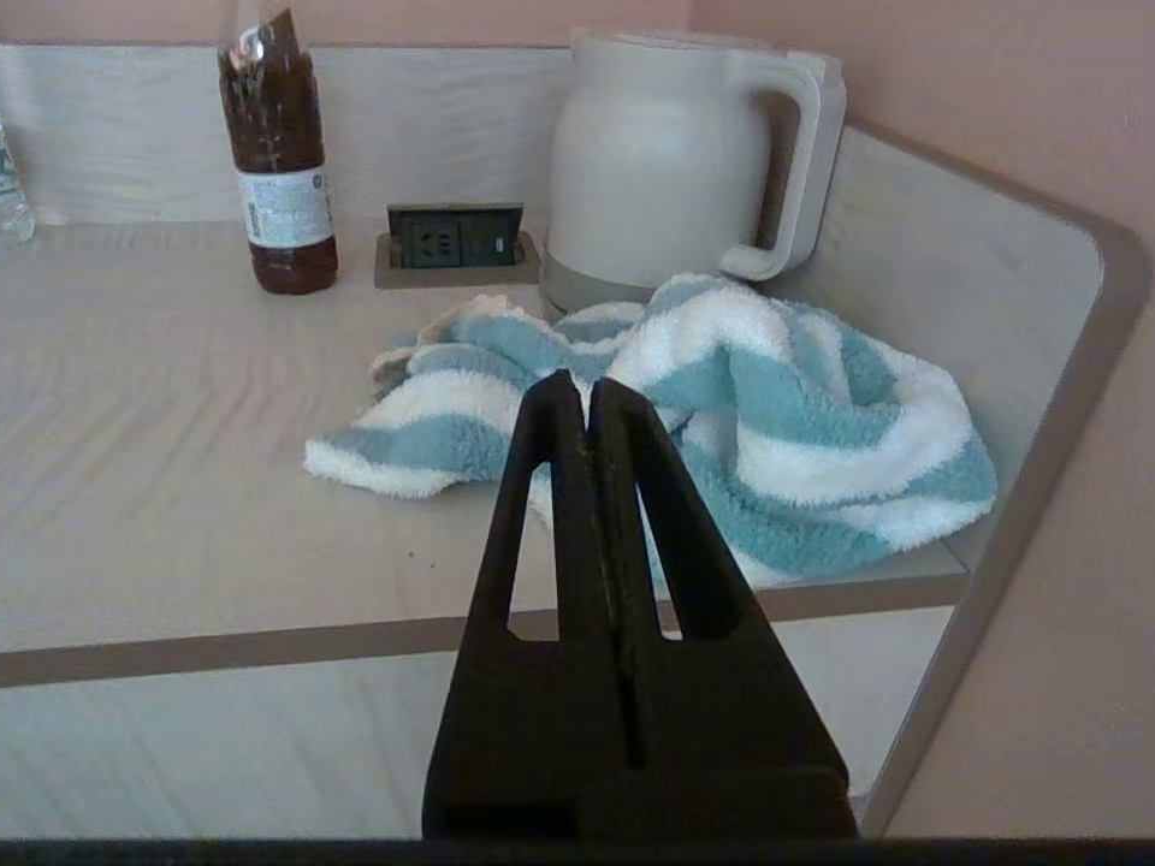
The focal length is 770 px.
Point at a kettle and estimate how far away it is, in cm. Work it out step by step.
Pixel: (663, 148)
Edges: (552, 169), (825, 191)
Span in pixels = √((825 − 552)² + (191 − 169)²) = 274 px
True span ≈ 17.2 cm
Depth = focal length × true span / span in pixels = 770 × 17.2 / 274 = 48.3 cm
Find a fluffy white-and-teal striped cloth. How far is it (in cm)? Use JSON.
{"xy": [818, 422], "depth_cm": 28.7}
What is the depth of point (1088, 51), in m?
0.296
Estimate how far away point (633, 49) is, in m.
0.437
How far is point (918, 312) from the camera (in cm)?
37.5
